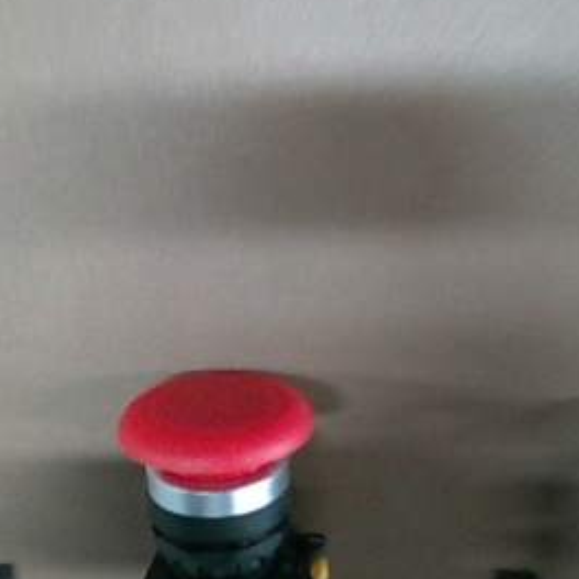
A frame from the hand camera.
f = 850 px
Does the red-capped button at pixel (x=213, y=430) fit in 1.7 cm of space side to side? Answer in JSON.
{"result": false}
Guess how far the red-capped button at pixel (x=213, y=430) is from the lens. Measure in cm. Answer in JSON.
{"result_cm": 16.4}
